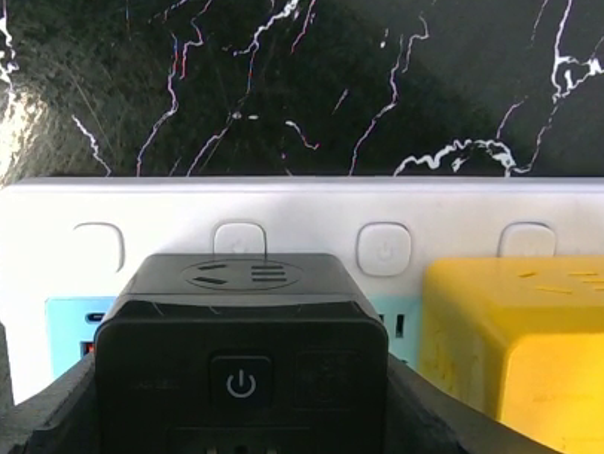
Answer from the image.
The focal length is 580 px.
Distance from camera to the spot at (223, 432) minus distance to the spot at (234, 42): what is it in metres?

-0.069 m

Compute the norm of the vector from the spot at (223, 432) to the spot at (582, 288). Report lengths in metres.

0.097 m

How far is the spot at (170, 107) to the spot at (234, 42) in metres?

0.029 m

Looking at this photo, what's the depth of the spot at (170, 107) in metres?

0.189 m

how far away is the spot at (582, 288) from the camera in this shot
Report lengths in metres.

0.152 m

